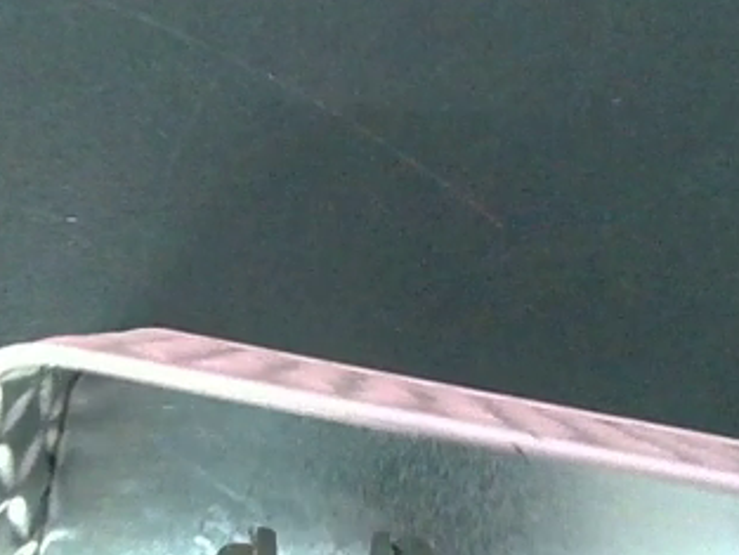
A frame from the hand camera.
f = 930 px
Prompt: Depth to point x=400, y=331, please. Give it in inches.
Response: 5.5 inches.

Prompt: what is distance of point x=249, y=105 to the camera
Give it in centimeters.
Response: 14.1 centimeters.

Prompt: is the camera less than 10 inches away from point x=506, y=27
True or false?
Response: True.

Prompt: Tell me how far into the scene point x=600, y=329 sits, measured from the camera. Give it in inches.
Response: 5.5 inches.

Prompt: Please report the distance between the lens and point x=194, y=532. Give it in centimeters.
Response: 13.6 centimeters.

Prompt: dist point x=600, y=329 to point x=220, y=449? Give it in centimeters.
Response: 5.9 centimeters.

